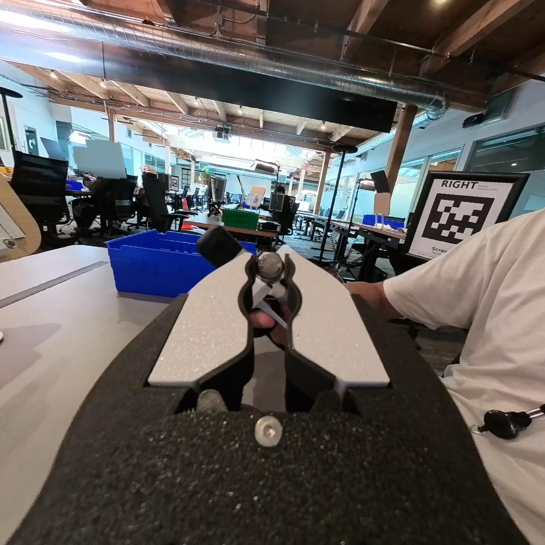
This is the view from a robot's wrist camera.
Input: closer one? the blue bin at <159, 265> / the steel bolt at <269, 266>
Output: The steel bolt.
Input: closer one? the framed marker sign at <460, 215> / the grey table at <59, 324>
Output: The grey table.
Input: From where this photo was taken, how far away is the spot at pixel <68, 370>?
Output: Close to 27.0 cm.
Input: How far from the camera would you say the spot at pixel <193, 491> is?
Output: 4.1 cm or so.
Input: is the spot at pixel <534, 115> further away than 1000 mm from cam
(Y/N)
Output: Y.
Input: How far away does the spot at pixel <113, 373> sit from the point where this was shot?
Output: I'd estimate 6.4 cm.
